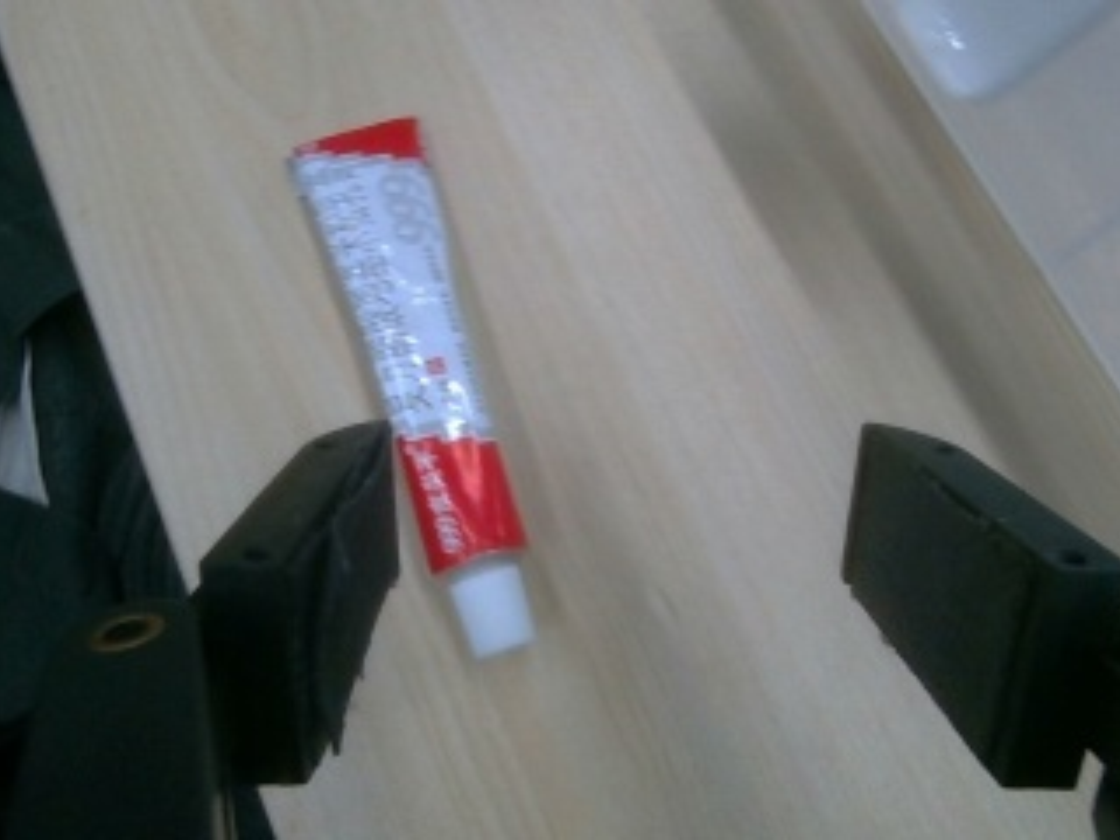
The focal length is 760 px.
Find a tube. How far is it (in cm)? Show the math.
Location: (407, 376)
Opposite edges: (348, 129), (502, 653)
Apparent size = √((502 - 348)² + (653 - 129)²) = 546 px
Real size ≈ 12.7 cm
Depth = focal length · real size / apparent size = 760 · 12.7 / 546 = 17.7 cm
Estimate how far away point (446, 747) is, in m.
0.160
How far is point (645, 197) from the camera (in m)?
0.191
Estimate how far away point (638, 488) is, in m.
0.174
